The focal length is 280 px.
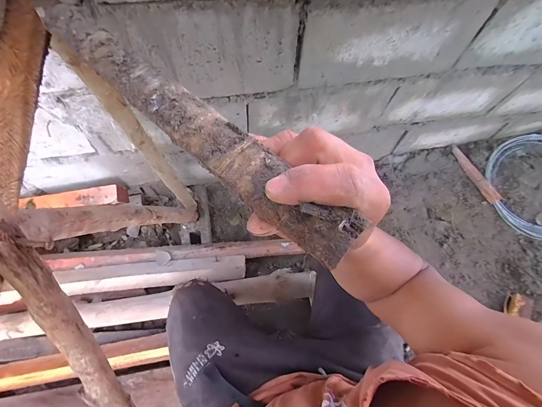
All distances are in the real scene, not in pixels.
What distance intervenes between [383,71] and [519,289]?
831 millimetres

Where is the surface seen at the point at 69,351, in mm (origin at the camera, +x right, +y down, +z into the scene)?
(-198, 145, 277)

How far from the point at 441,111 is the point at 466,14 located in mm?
366

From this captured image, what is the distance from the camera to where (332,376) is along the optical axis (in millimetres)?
489

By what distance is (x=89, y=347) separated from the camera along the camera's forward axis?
0.953 ft

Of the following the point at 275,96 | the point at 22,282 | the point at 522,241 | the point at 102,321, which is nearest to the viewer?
the point at 22,282

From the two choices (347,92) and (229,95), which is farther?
(347,92)

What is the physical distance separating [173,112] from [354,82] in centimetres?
62.0

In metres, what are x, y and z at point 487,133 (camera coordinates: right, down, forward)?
(0.818, -0.264, 1.070)

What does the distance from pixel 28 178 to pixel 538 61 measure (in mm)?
1451

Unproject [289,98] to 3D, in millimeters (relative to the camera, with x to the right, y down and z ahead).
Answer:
(45, -261, 708)

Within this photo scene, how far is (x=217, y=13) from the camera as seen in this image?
48.8 cm

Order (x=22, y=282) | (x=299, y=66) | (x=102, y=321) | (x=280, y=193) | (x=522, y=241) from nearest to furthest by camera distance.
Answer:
(x=280, y=193) → (x=22, y=282) → (x=299, y=66) → (x=102, y=321) → (x=522, y=241)

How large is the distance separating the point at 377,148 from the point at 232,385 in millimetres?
856

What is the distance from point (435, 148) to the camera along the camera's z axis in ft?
3.578

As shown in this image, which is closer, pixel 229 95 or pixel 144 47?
pixel 144 47

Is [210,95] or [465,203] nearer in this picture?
[210,95]

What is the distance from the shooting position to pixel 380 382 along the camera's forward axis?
254 millimetres

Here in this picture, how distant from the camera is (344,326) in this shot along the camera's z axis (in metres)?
0.525

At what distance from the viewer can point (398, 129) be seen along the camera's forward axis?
3.071ft

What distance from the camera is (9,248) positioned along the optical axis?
201 millimetres

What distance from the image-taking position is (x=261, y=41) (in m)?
0.552

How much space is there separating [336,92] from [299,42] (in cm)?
18.6
